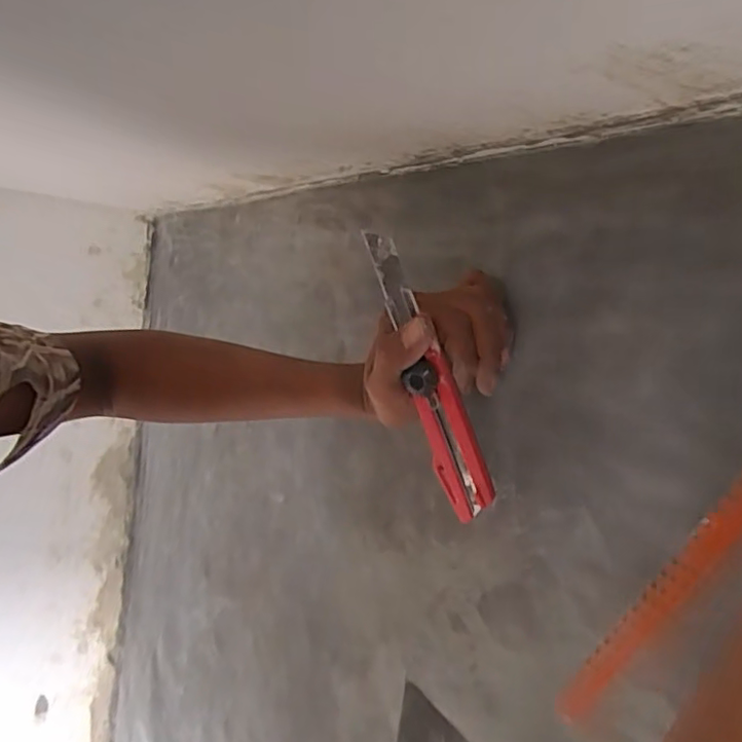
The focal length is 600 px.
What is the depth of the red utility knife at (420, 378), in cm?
35.4
